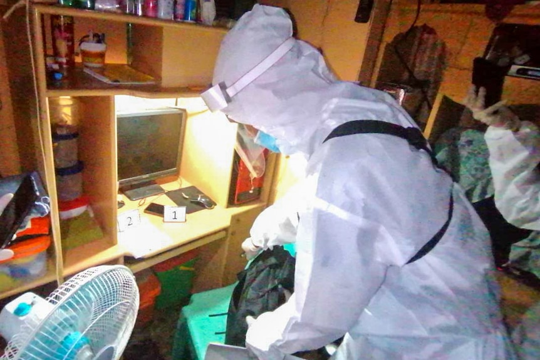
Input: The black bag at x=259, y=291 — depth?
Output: It's about 4.7 ft away.
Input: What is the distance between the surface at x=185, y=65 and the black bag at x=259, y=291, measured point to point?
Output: About 2.6 ft apart.
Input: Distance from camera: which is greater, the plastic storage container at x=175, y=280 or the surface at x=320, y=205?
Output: The plastic storage container at x=175, y=280 is the more distant one.
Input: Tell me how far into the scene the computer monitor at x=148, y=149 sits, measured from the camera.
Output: It's 5.8 ft away.
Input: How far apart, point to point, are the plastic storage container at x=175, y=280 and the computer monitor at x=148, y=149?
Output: About 2.0 ft apart.
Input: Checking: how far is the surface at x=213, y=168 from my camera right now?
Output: Somewhere near 6.0 ft.
